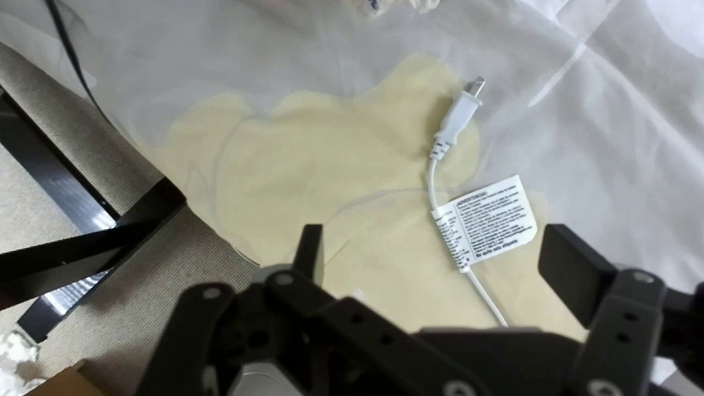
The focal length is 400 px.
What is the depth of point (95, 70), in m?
0.324
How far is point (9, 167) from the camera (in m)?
1.051
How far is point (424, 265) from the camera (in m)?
0.312
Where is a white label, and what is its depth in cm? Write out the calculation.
Pixel: (485, 220)
Opposite edges: (445, 242), (528, 203)
Span in the image = √((528 - 445)² + (242 - 203)²) = 92 px
Physical span ≈ 7.0 cm
Distance from the camera = focal length · physical span / span in the image = 400 · 7.0 / 92 = 30.4 cm
